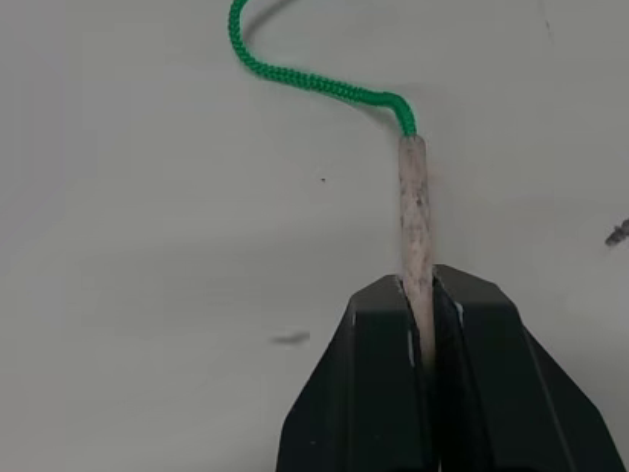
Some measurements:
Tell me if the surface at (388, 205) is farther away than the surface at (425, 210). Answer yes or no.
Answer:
yes
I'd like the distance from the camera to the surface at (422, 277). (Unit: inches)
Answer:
3.5 inches
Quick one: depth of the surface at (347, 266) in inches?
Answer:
4.4 inches
